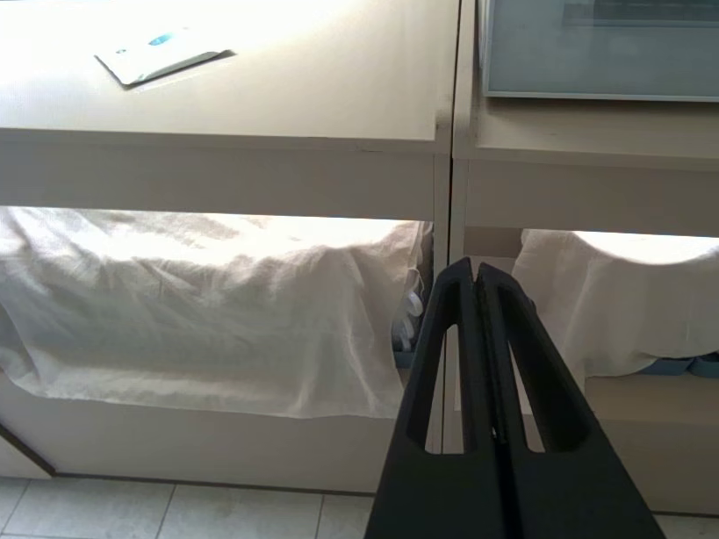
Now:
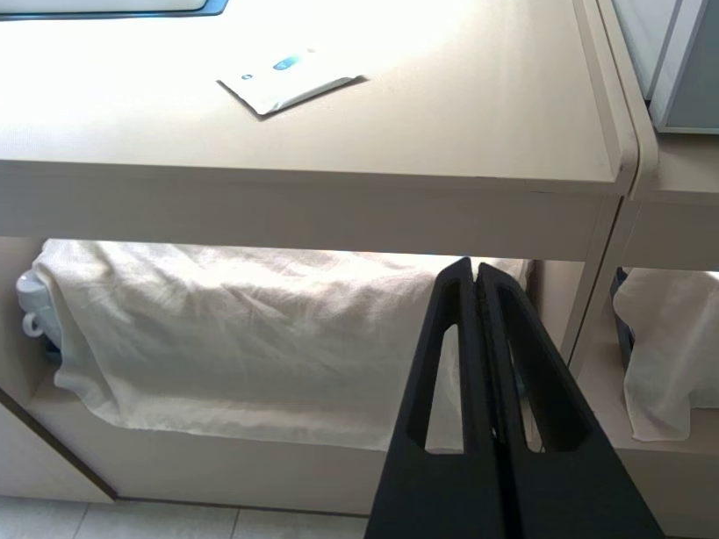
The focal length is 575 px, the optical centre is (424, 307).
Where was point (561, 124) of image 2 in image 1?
[402, 91]
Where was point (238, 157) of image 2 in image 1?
[96, 121]
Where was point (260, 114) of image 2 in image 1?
[125, 84]
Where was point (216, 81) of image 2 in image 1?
[93, 55]
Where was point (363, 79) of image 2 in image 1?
[230, 53]
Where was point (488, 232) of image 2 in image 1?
[334, 191]
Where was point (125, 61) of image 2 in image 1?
[14, 38]
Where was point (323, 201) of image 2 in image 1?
[177, 162]
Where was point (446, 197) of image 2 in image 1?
[287, 157]
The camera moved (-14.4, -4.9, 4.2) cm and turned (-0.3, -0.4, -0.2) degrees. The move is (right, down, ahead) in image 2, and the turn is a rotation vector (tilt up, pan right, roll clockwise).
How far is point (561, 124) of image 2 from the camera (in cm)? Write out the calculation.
Same point in image 1: (402, 91)
Lens distortion: small
Without the rotation = (402, 91) rotated by (0.3, 0.4, 0.2) degrees = (407, 88)
Parallax in x = 407 − 561 = -154 px
Pixels from centre = 407 − 424 = -17 px
Depth = (focal length × move right − pixels from centre × move ahead) / parallax = (575 × (-14.4) − (-17) × 4.2) / (-154) = (-8280 − (-71.4)) / (-154) = -8208.6 / (-154) = 53.3 cm
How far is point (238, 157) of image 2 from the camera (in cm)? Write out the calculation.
Same point in image 1: (96, 121)
Lens distortion: small
Without the rotation = (96, 121) rotated by (0.3, 0.4, 0.2) degrees = (101, 117)
Parallax in x = 101 − 238 = -137 px
Pixels from centre = 101 − 424 = -323 px
Depth = (focal length × move right − pixels from centre × move ahead) / parallax = (575 × (-14.4) − (-323) × 4.2) / (-137) = (-8280 − (-1356.6)) / (-137) = -6923.4 / (-137) = 50.5 cm
